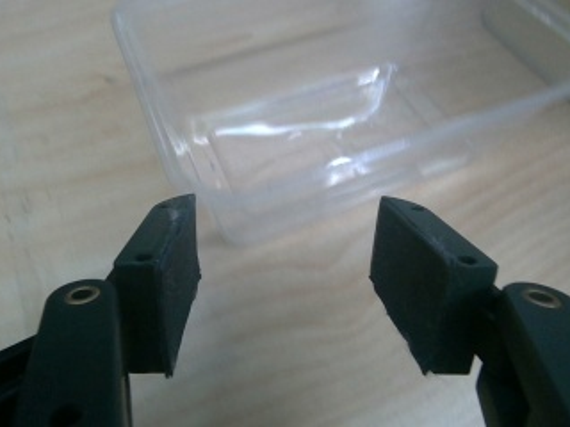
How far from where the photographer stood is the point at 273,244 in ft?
0.57

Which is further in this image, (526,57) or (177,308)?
(526,57)

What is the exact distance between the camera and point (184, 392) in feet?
0.46

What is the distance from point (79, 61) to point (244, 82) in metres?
0.10

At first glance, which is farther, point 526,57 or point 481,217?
point 526,57

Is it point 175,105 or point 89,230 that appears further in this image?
point 175,105

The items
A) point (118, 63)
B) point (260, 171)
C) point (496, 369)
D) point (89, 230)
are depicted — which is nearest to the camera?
point (496, 369)

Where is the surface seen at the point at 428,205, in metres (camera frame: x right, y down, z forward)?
(0.067, -0.004, 0.189)

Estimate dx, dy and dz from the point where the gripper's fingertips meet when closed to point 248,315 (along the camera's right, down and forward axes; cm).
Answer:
(-1.4, 3.4, 4.2)

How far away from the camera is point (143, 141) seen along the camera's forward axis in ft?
0.65

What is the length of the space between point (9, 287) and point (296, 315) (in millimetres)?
121

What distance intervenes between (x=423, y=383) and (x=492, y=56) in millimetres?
204

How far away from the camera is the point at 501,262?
0.18 meters

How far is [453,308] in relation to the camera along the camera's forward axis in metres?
0.08

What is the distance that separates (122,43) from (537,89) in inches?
9.87

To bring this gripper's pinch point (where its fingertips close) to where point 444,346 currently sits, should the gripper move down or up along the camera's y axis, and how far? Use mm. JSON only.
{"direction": "down", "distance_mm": 19}

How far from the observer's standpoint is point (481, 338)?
0.08 metres

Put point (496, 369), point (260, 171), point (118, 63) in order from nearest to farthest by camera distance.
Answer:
point (496, 369), point (260, 171), point (118, 63)

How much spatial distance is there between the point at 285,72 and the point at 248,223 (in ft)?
0.34

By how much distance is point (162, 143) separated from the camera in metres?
0.20

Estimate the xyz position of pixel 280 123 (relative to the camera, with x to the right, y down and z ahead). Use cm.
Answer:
(-0.3, -4.9, 20.9)

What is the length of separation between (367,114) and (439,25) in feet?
0.33

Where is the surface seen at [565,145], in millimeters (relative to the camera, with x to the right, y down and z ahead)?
(146, -36, 215)

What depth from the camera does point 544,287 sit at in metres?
0.08

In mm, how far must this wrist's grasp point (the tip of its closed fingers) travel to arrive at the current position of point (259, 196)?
73

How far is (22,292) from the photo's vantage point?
0.15m

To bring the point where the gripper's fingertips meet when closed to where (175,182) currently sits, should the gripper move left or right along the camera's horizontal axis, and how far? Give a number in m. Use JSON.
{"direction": "left", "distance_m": 0.053}
